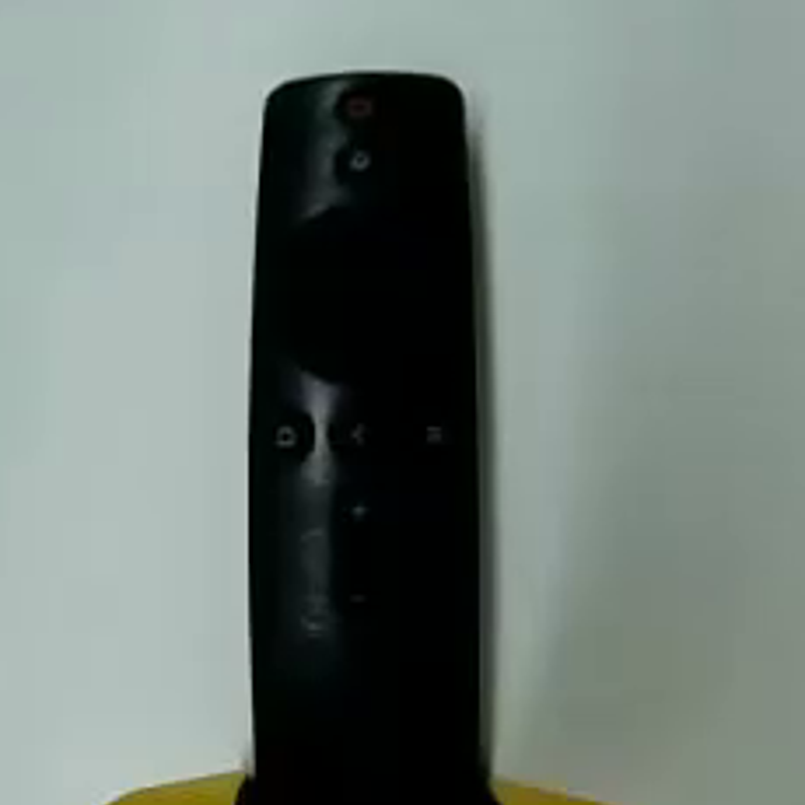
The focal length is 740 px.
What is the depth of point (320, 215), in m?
0.115
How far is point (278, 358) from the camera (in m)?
0.113
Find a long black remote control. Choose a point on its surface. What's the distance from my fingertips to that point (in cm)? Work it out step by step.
Where the fingertips would meet: pixel (365, 692), depth ~ 12.4 cm
Long black remote control: pixel (362, 327), depth ~ 11.3 cm
Forward = object depth - fingertip depth = 11.3 - 12.4 = -1.1 cm
Right of the fingertips ~ 0.0 cm
Down from the fingertips ~ -6.3 cm
Straight-line distance = sqrt(forward**2 + right**2 + down**2) = sqrt((-1.1)**2 + 0.0**2 + (-6.3)**2) = 6.4 cm
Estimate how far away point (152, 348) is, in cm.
13.6
